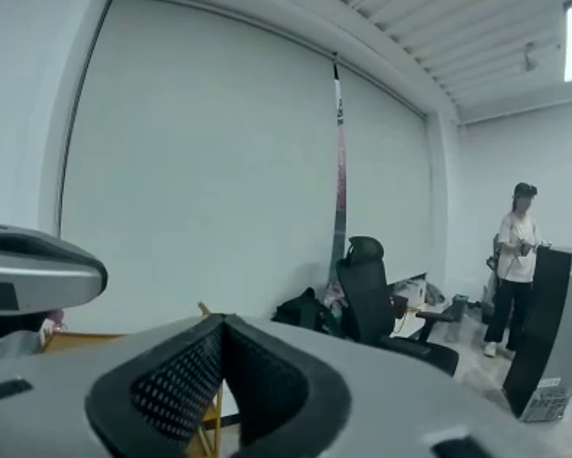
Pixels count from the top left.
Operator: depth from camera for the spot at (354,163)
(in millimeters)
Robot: 1790
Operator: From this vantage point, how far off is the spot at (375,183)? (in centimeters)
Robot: 198.1
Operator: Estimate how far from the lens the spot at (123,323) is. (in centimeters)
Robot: 85.5
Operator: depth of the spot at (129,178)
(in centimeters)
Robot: 84.2
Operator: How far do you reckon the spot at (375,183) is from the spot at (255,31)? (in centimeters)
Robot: 158.0
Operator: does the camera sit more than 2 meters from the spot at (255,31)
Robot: No
